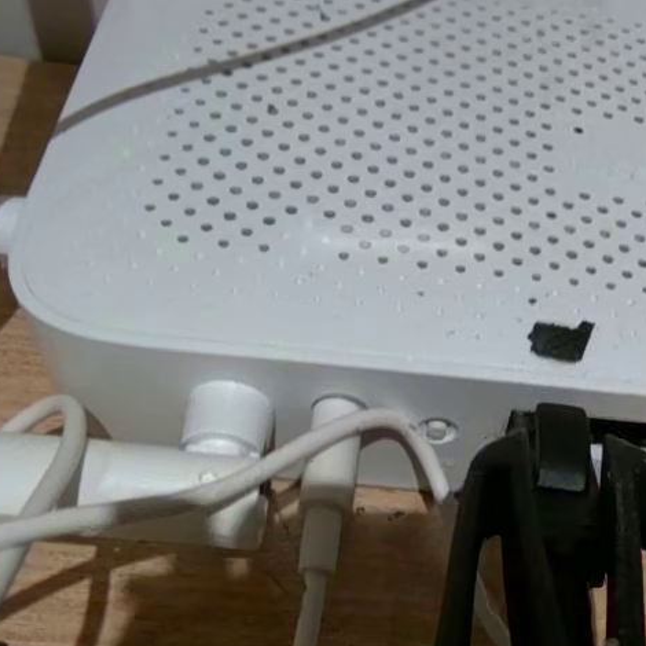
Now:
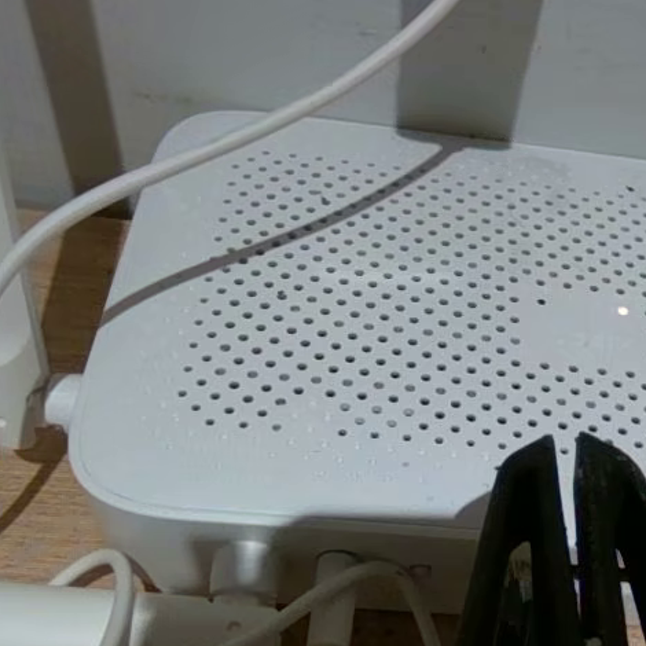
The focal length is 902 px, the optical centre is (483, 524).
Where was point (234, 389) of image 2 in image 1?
[213, 205]
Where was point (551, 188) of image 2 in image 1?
[586, 18]
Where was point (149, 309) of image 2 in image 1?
[112, 119]
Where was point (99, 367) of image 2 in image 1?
[49, 179]
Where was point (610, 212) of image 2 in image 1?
out of view
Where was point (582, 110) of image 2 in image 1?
out of view
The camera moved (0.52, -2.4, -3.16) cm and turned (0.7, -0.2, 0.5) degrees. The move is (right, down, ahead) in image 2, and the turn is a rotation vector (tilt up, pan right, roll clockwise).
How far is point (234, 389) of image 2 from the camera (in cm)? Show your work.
In image 1: (213, 205)
Lens distortion: small
Without the rotation = (213, 205) rotated by (-0.7, 0.2, -0.5) degrees = (215, 220)
Parallax in y = 220 − 389 = -169 px
Pixels from centre = 220 − 524 = -304 px
Depth = (focal length × move down − pixels from centre × move ahead) ÷ parallax = (902 × (-2.4) − (-304) × (-3.16)) ÷ (-169) = (-2164.8 − 960.64) ÷ (-169) = -3125.44 ÷ (-169) = 18.5 cm
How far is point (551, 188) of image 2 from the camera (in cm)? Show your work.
In image 1: (586, 18)
Lens distortion: too large to triangulate
Estimated depth ≈ 22.9 cm
